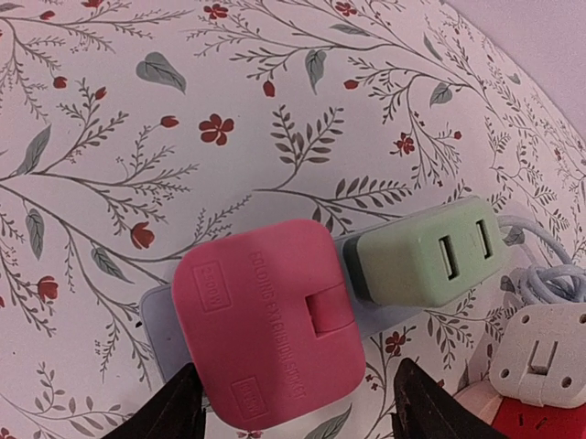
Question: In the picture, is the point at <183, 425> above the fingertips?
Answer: No.

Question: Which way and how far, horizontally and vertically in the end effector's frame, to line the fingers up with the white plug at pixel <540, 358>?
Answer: In the gripper's own frame, pointing the fingers straight at the white plug at pixel <540, 358> calls for a shift of 5.1 in to the right and 1.2 in down.

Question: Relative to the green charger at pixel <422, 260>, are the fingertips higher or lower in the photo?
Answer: The fingertips are lower in the photo.

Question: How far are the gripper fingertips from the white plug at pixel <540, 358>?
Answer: The fingertips are 5.2 in from the white plug at pixel <540, 358>.

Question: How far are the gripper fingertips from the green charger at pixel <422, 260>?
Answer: The fingertips are 2.2 in from the green charger at pixel <422, 260>.

